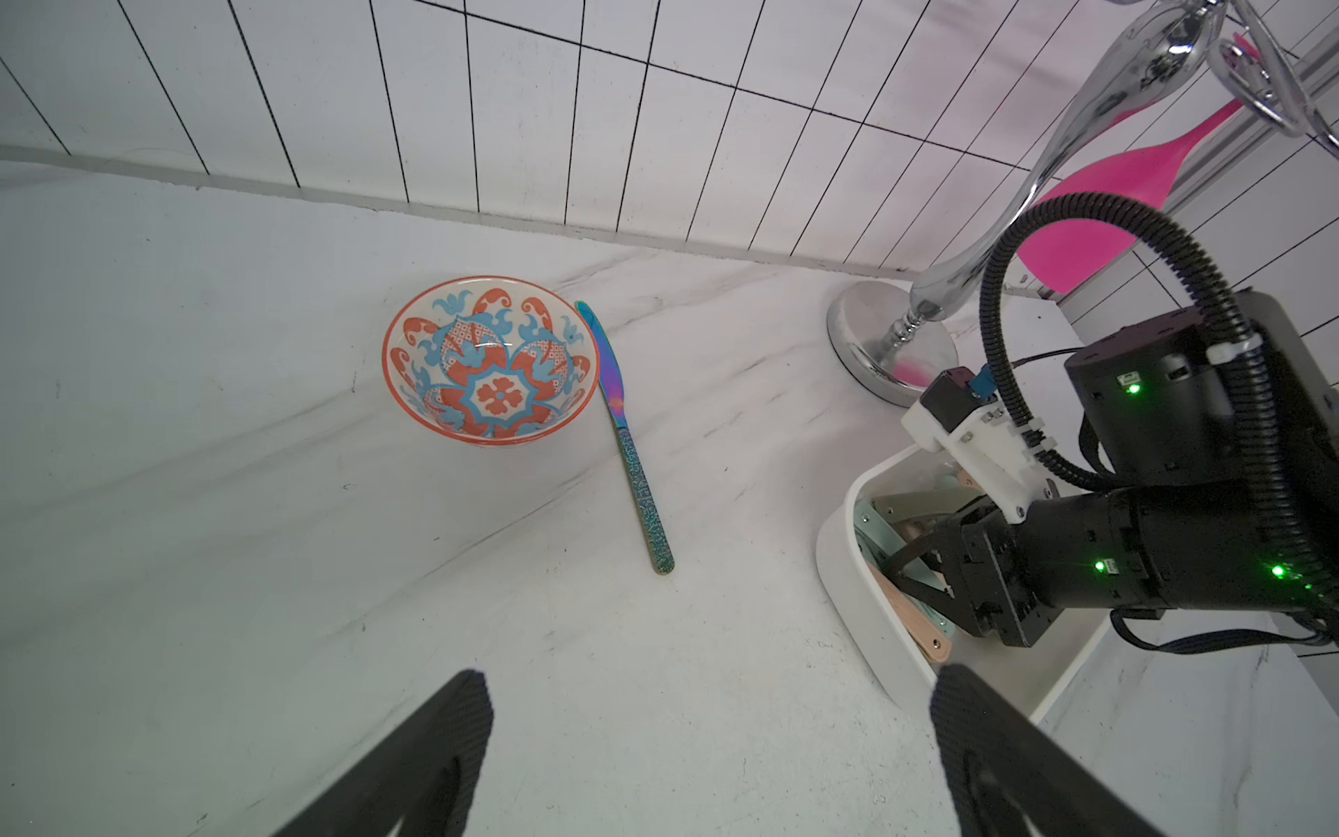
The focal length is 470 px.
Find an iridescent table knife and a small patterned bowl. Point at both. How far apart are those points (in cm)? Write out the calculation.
Iridescent table knife: at (625, 434), depth ~ 34.5 cm
Small patterned bowl: at (493, 357), depth ~ 33.4 cm
Offset in the image plane ~ 10.6 cm
Depth offset = 34.5 - 33.4 = 1.1 cm
Straight-line distance = sqrt(offset in the image plane**2 + depth offset**2) = sqrt(10.6**2 + 1.1**2) = 10.7 cm
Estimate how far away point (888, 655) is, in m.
0.290
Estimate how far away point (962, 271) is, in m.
0.405
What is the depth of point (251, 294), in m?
0.311
